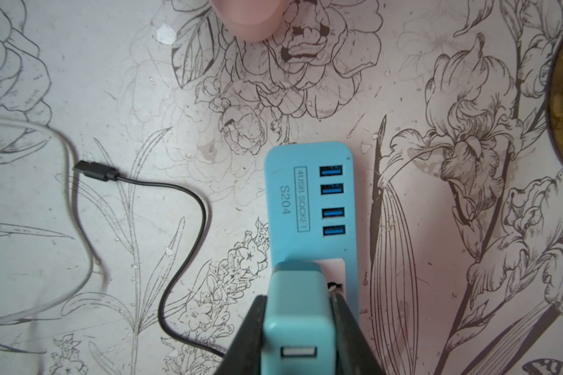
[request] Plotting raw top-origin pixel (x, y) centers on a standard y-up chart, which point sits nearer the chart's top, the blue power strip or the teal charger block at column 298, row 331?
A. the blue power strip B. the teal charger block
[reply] B
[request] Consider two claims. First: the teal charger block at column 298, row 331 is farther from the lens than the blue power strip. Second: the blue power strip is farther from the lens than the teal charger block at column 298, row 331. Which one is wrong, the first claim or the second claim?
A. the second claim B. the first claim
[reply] B
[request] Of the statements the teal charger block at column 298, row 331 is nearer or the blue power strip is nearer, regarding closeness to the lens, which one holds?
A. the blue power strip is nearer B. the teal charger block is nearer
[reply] B
